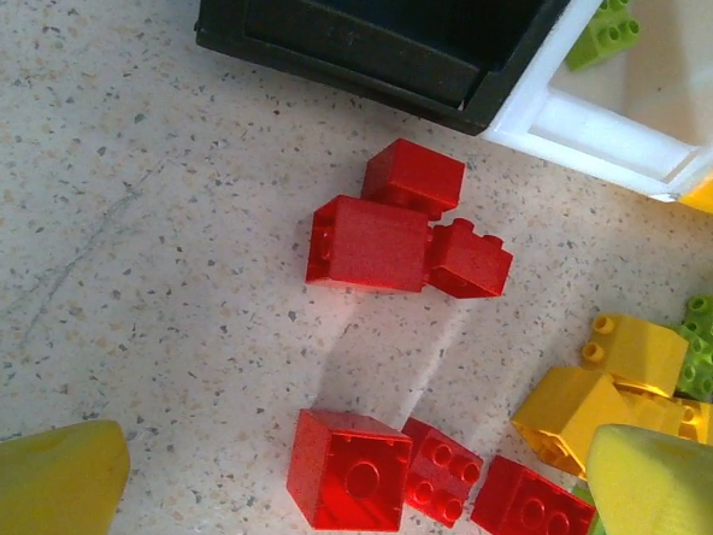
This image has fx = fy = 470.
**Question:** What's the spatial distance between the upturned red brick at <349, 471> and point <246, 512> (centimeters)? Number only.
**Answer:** 5.5

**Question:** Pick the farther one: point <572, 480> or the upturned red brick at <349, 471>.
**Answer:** point <572, 480>

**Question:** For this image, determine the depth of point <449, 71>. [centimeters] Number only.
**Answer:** 18.3

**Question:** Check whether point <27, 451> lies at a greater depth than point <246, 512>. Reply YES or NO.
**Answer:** NO.

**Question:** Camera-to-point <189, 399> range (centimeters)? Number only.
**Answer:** 17.6

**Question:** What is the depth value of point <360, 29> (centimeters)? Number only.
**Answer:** 16.8

